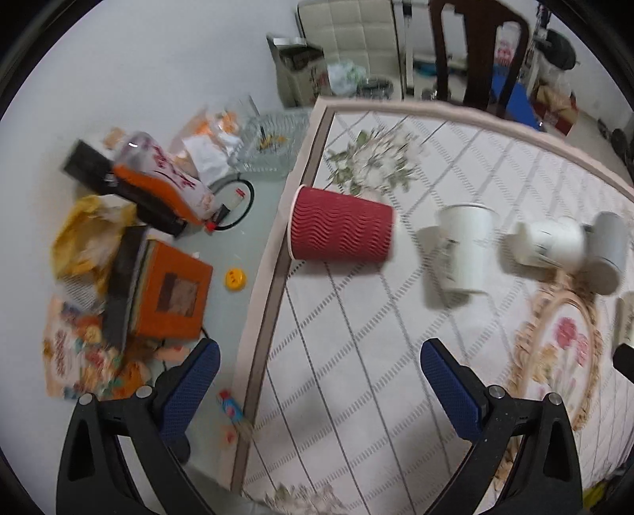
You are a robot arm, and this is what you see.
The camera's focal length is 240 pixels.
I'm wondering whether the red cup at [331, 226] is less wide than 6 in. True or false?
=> true
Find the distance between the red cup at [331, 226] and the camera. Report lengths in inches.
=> 11.7 in
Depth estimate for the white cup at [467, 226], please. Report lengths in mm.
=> 258 mm
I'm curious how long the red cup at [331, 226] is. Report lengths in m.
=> 0.129 m
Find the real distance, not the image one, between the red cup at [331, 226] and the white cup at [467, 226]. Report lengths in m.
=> 0.173 m
